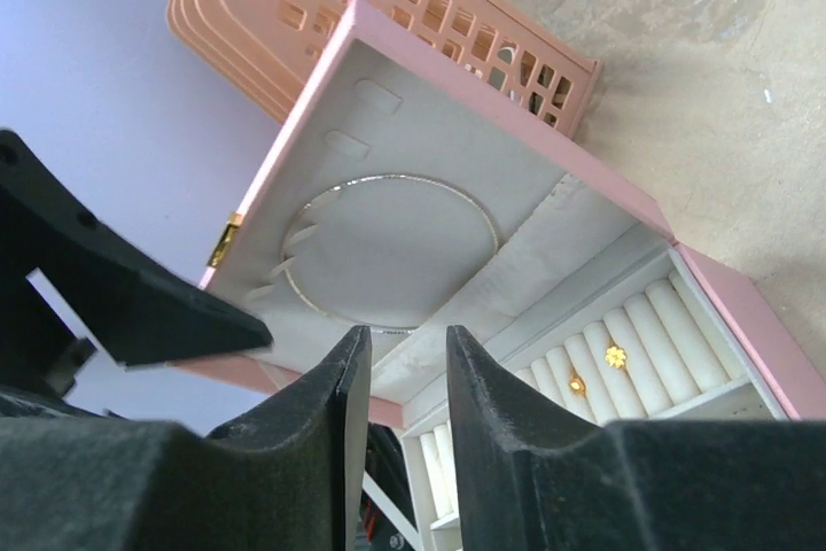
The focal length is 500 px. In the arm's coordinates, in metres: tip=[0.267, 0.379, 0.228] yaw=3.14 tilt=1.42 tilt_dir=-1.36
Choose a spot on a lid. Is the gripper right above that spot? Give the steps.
Lid: at (412, 169)
Where the gripper would land: (656, 388)
Error right in the image ≈ -0.029 m
Error up in the image ≈ 0.088 m
Image right, in the arm's axes = (cos(yaw), sin(yaw)) = (cos(3.14), sin(3.14)) = (-1.000, 0.002)
Image up, in the arm's axes = (-sin(yaw), cos(yaw)) = (-0.002, -1.000)
Move = error right × image right + error up × image up = -0.029 × (-1.000, 0.002) + 0.088 × (-0.002, -1.000) = (0.029, -0.088) m
Target = tip + move = (0.267, 0.379) + (0.029, -0.088) = (0.296, 0.291) m
Length of the move = √(0.029² + (-0.088)²) = 0.093 m
Lined up (within 0.02 m)? 0.093 ≥ 0.02, so no
